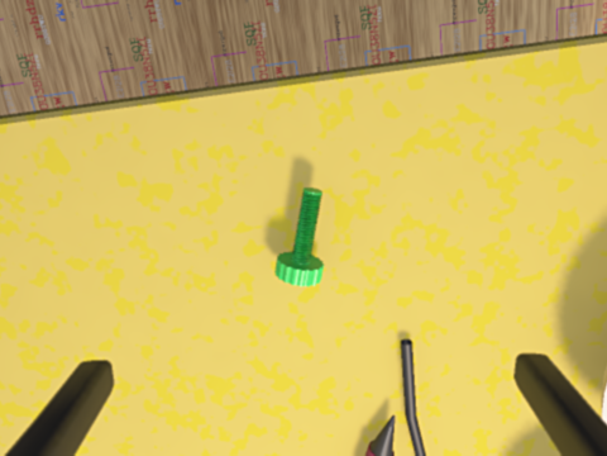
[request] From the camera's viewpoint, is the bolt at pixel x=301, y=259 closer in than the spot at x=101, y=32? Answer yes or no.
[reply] Yes
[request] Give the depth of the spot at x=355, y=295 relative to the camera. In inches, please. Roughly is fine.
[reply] That's 9in.
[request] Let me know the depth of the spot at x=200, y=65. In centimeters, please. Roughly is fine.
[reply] Depth: 100cm.
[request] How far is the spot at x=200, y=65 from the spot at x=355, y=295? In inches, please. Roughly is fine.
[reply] Close to 34in.
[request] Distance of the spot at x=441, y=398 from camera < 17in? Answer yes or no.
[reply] Yes
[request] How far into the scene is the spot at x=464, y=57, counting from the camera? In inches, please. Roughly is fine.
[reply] It's about 8in away.
